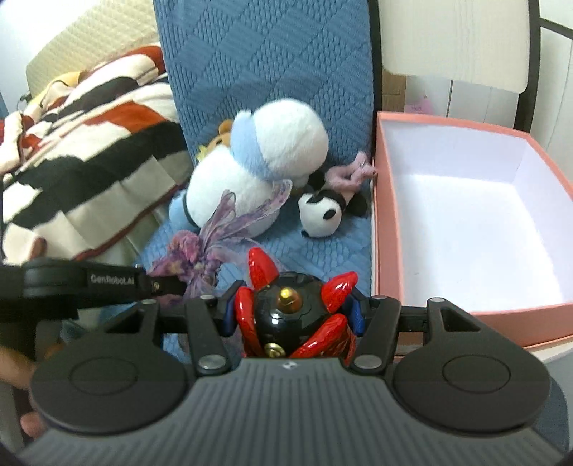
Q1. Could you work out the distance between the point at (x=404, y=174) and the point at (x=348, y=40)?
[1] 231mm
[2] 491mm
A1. 1

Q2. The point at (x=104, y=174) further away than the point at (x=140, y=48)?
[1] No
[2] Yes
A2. 1

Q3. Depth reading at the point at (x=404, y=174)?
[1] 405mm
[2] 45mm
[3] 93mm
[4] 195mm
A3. 1

